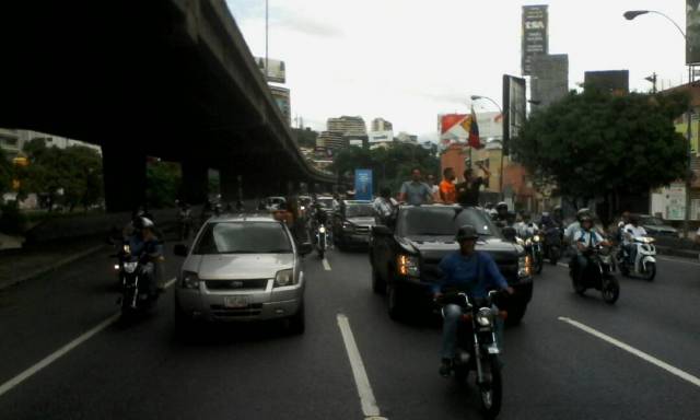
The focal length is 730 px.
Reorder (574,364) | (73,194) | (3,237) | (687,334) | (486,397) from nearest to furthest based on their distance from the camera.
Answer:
1. (486,397)
2. (574,364)
3. (687,334)
4. (3,237)
5. (73,194)

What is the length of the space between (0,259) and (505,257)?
50.1 feet

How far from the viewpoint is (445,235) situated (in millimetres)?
11422

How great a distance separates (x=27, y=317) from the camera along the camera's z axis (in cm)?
1178

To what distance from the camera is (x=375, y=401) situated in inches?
258

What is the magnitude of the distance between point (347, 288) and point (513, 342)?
579cm

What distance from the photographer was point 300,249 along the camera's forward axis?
1091cm

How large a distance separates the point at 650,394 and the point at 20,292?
12600 millimetres

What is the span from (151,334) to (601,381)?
587 cm

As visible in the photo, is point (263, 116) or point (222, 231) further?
point (263, 116)

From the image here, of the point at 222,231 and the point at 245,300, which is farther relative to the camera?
the point at 222,231

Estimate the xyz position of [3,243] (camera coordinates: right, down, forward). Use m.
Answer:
(-18.15, 1.75, 38.28)

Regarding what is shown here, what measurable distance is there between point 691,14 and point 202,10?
34.9 meters

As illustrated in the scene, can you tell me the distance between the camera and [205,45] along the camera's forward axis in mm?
19562

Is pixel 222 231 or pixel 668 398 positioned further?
pixel 222 231

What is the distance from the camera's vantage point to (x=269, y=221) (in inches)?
437

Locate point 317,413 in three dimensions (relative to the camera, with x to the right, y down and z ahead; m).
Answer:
(-0.27, 1.73, 6.20)

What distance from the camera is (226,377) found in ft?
24.4

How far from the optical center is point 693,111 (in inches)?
1825

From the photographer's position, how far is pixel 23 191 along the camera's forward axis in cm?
6075

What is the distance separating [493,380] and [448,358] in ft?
2.63

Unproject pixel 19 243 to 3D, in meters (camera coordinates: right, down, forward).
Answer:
(-17.66, 1.78, 38.97)

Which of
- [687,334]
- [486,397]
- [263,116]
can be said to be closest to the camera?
[486,397]
